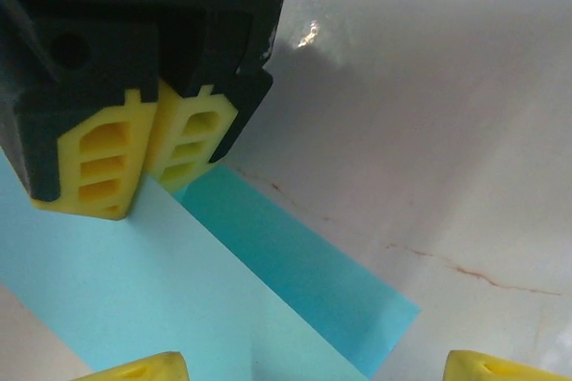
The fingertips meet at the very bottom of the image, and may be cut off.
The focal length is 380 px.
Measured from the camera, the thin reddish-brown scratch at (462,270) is 13 cm away.
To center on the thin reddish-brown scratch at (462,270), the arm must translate right.
